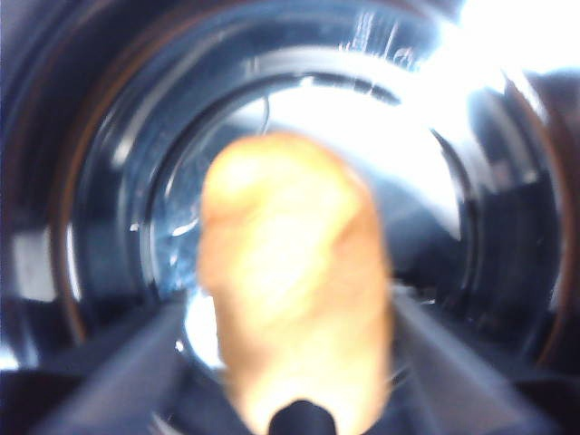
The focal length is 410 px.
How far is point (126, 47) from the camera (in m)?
0.122
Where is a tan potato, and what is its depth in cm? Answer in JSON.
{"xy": [293, 267], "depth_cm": 9.6}
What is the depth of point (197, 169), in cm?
15.5
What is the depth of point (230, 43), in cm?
13.1
